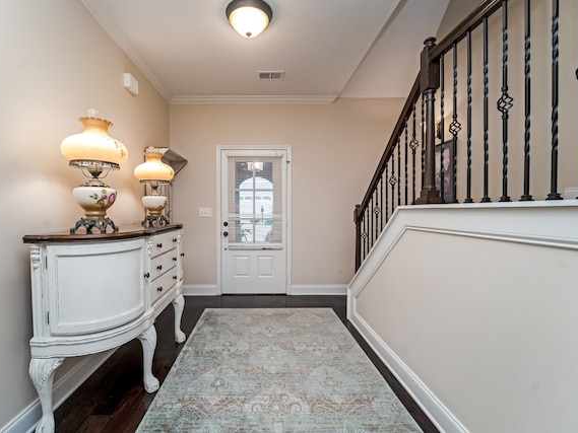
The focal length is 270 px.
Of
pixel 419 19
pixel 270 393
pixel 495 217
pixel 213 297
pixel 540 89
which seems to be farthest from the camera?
pixel 213 297

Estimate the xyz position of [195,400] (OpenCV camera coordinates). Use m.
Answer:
(-0.58, 1.13, 1.67)

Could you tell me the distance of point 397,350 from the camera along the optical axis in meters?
2.01

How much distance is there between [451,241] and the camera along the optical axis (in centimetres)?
149

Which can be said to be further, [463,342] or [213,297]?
[213,297]

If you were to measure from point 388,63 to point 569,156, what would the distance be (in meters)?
2.16

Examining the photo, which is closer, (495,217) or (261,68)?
(495,217)

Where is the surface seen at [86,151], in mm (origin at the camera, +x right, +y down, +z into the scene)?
(-1105, -354, 1450)

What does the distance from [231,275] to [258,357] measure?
1.79 metres

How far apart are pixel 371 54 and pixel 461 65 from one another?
1005 millimetres

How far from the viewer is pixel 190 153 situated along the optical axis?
3.74 m

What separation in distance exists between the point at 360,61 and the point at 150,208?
8.33 ft

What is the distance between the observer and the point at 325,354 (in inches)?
88.2

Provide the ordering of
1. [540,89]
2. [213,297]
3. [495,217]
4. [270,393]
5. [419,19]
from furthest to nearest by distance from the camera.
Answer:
[213,297] > [419,19] > [540,89] > [270,393] > [495,217]

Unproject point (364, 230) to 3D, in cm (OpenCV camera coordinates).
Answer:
(85, 16, 318)

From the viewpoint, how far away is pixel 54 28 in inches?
64.4

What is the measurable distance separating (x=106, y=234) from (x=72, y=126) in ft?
3.05

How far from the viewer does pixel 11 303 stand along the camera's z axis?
4.45 feet

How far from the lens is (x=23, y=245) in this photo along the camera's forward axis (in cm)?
143

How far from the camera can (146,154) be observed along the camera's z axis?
2292mm

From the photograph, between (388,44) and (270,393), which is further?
(388,44)

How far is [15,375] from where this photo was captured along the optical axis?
4.47 ft

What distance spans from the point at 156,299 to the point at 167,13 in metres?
2.18
